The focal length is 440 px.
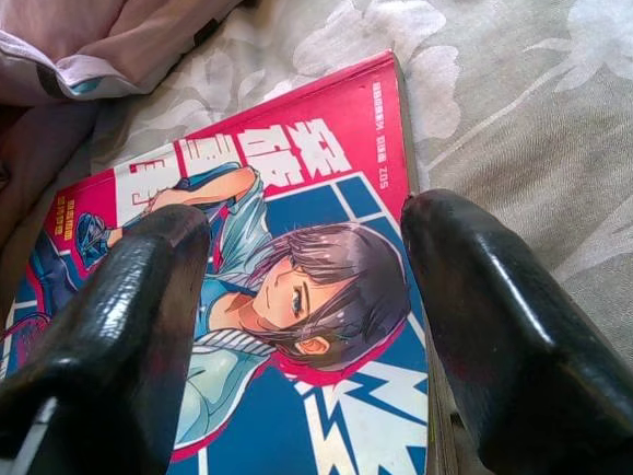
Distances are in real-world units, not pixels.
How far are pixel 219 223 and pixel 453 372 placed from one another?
0.124 m

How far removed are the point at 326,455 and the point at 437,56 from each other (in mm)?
154

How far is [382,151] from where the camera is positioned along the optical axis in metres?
0.165

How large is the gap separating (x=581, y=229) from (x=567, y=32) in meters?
0.078

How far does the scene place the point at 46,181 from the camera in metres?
0.286

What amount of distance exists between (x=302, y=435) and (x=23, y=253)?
223 mm

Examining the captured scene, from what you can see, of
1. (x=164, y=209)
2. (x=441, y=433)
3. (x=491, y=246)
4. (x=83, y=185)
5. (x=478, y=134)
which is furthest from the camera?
(x=83, y=185)

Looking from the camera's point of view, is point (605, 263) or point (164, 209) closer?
point (164, 209)

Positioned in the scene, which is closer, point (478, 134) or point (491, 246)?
point (491, 246)

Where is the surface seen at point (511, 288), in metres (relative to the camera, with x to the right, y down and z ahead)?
(0.028, 0.007, 0.063)

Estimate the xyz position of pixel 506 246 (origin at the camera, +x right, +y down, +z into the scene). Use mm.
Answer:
(30, 1, 69)

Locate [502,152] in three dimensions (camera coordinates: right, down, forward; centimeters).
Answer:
(6.0, -2.8, 14.4)

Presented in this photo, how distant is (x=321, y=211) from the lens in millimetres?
165

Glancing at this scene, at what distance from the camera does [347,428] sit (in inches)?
4.80

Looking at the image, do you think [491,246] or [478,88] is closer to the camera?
[491,246]

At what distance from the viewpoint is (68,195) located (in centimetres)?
25.6

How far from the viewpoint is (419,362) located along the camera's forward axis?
0.122 meters

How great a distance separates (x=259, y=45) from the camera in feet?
0.824

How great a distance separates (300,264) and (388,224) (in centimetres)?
3.5

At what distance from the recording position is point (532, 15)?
0.165m

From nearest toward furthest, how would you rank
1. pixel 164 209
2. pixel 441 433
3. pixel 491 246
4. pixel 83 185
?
pixel 491 246 → pixel 164 209 → pixel 441 433 → pixel 83 185

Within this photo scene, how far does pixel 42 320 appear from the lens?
21.1cm
